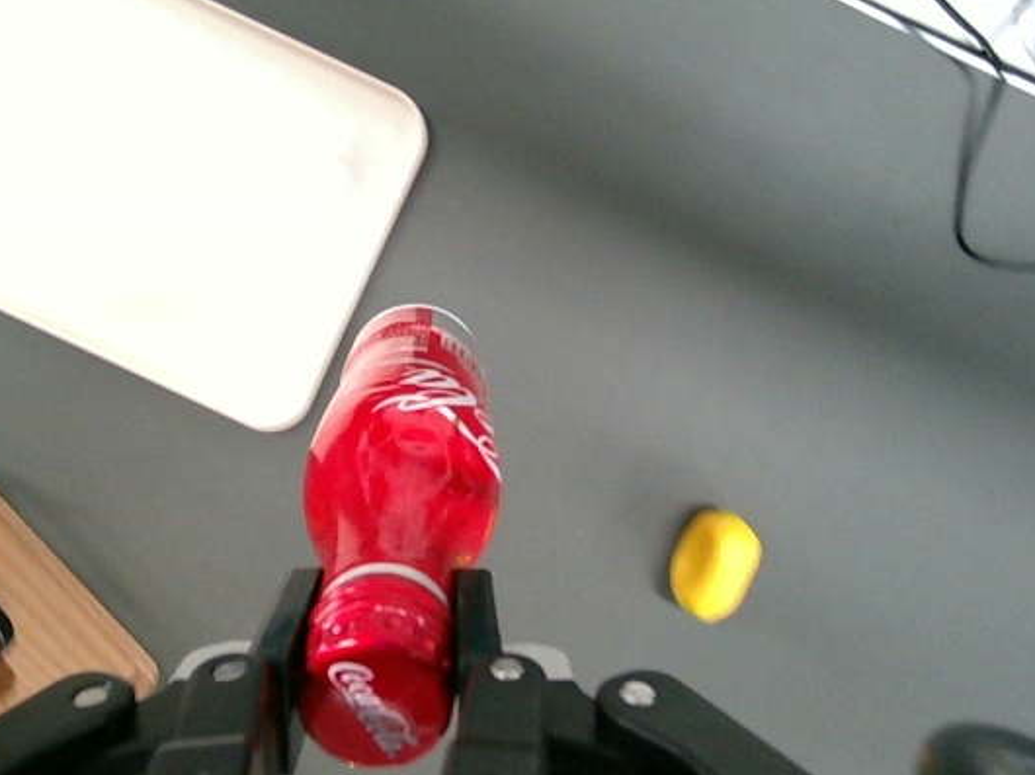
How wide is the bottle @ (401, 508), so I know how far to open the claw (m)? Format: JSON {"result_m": 0.040}
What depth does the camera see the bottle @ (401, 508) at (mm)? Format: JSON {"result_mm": 156}
